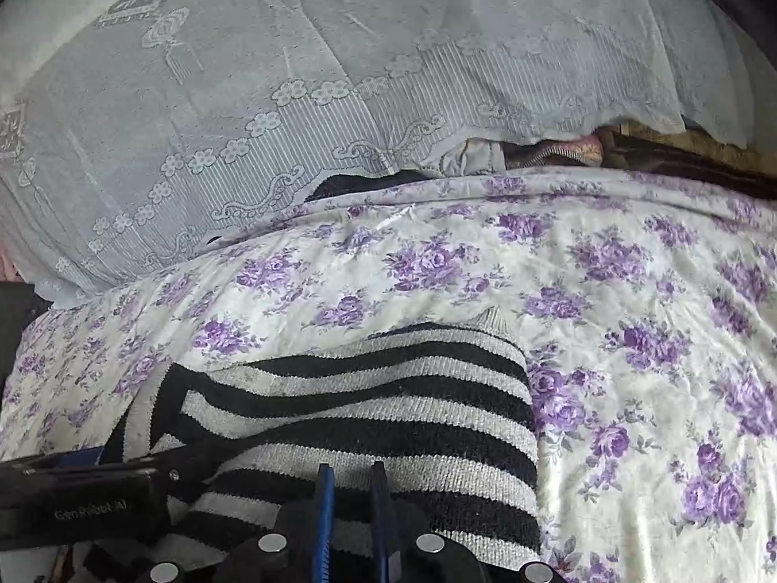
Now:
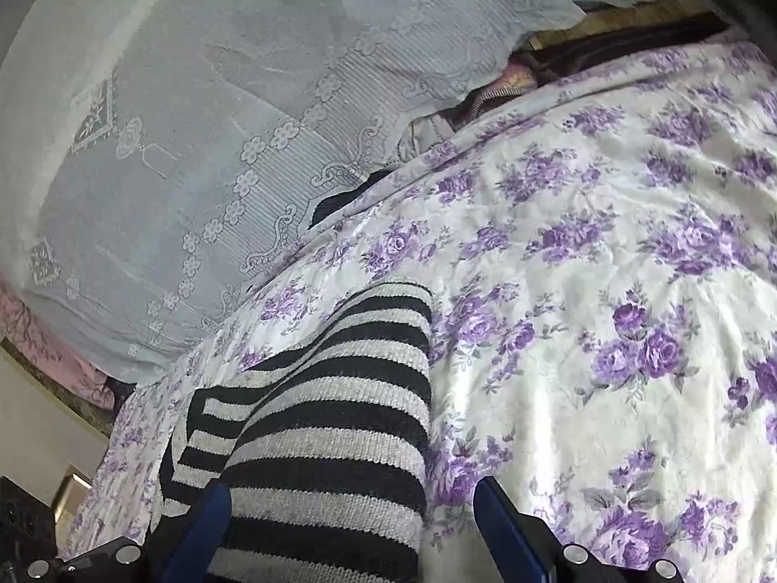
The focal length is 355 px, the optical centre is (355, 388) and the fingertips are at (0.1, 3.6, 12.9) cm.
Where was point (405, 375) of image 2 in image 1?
[527, 469]
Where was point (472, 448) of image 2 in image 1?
[572, 563]
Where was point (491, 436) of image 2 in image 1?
[595, 553]
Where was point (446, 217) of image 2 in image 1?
[503, 256]
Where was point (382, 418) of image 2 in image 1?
[521, 527]
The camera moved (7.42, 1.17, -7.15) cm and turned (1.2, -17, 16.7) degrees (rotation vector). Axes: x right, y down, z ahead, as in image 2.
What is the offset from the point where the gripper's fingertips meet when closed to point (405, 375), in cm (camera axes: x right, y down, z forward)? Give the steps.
Same point in image 1: (527, 469)
Lens distortion: significant, but it mostly cancels in the depth
With the camera's turn undone = (527, 469) rotated by (-1.2, 17, -16.7) degrees = (708, 413)
Shift in x = 708 - 405 = 303 px
Pixels from centre = 708 - 355 = 353 px
Depth = (focal length × move right - pixels from centre × move ahead) / shift = (355 × 7.42 - 353 × (-7.15)) / 303 = (2634.1 - (-2523.95)) / 303 = 5158.05 / 303 = 17.0 cm
Right of the camera = (x - centre x) × depth / focal length = (405 - 355) × 17.0 / 355 = 2.4 cm
Down from the camera = (y - centre y) × depth / focal length = (375 - 388) × 17.0 / 355 = -0.6 cm
From the fingertips = (right, down, depth) - fingertips = (2.4, -0.6, 17.0) - (0.1, 3.6, 12.9) = (2.3, -4.2, 4.1) cm
Would the fingertips close on that exact spot? no
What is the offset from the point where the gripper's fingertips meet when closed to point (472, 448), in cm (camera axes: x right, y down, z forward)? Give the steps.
Same point in image 1: (572, 563)
Lens distortion: too large to triangulate
Depth ≈ 14.2 cm
Right of the camera ≈ 4.9 cm
Down from the camera ≈ 2.6 cm
From the fingertips = (right, down, depth) - fingertips = (4.9, 2.6, 14.2) - (0.1, 3.6, 12.9) = (4.8, -1.0, 1.3) cm
Would the fingertips close on that exact spot? no
